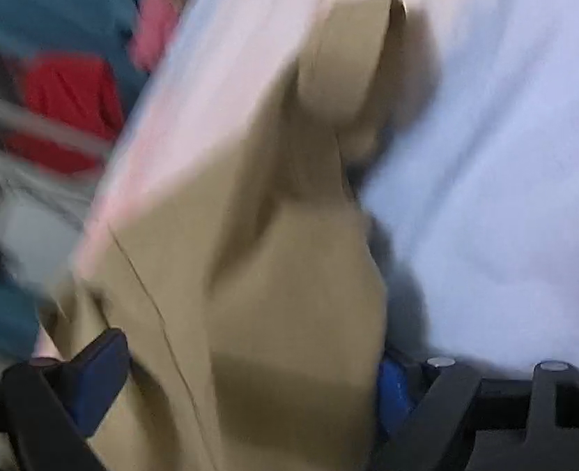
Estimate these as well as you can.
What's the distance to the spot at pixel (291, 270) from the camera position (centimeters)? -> ~12.7 centimeters
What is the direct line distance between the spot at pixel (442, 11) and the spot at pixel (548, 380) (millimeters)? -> ~127 millimeters
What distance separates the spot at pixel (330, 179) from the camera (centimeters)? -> ~14.6 centimeters
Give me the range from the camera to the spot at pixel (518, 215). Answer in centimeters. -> ~11.3 centimeters
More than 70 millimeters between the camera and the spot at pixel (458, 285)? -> Yes
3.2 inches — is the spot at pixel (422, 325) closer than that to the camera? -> No
